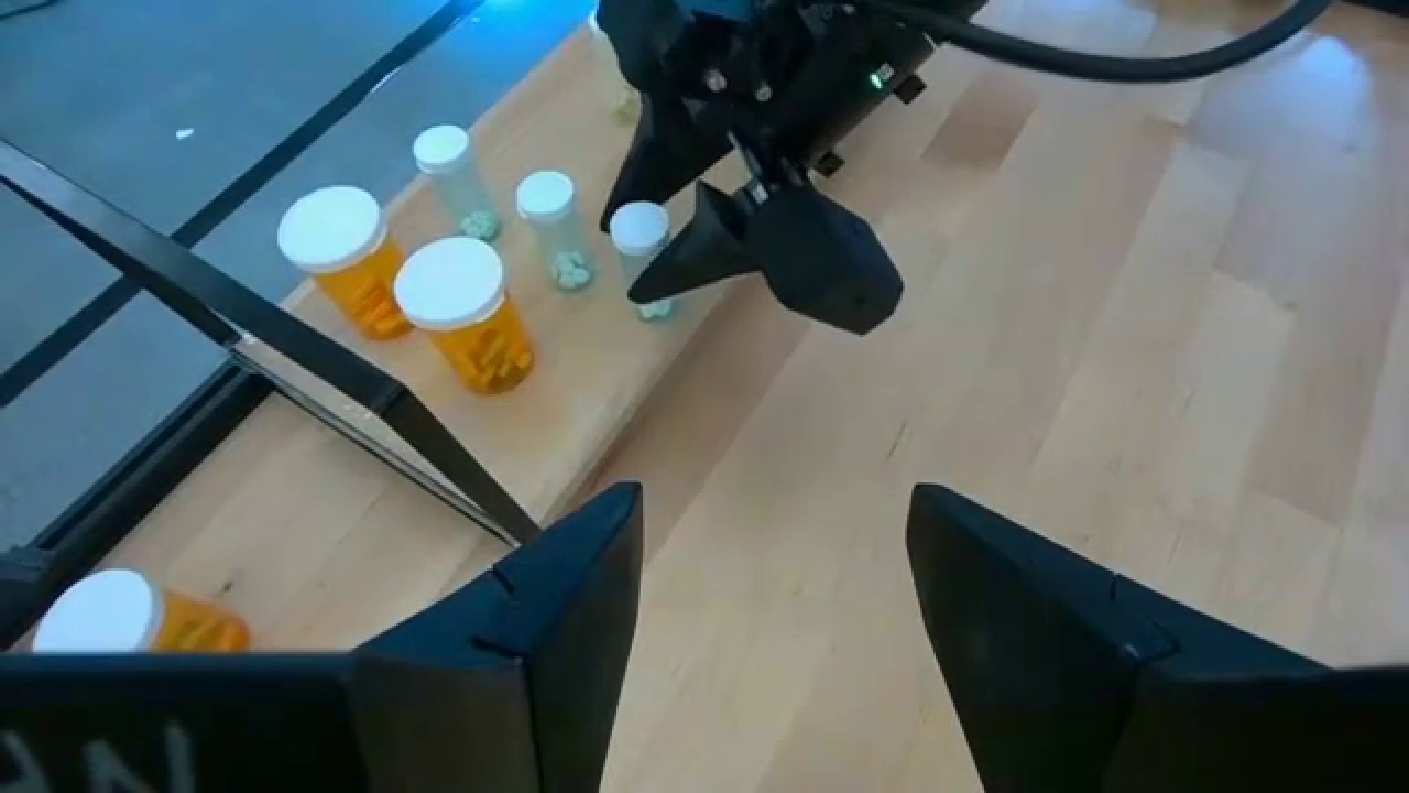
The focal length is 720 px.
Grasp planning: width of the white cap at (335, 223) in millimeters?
~46mm
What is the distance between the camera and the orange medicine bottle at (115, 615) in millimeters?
~280mm
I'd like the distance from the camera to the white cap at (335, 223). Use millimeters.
~316mm
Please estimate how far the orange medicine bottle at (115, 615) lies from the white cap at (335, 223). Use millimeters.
~182mm
